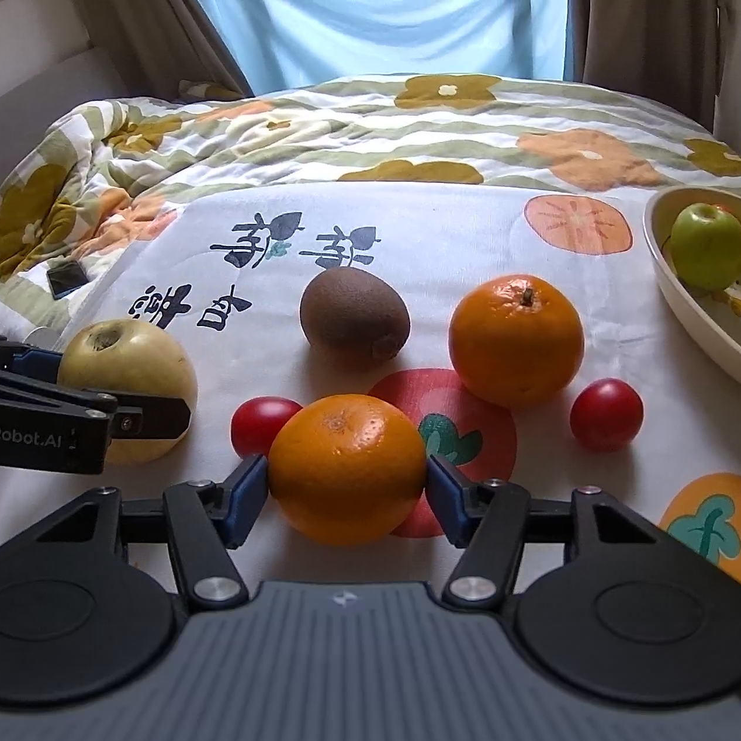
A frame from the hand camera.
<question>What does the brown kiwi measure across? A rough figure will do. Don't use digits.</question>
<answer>fifty-eight millimetres</answer>
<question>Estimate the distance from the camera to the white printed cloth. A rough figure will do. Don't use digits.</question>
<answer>two hundred seventy-four millimetres</answer>
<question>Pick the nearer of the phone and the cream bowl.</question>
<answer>the cream bowl</answer>
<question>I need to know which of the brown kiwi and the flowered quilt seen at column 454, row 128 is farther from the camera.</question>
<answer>the flowered quilt</answer>
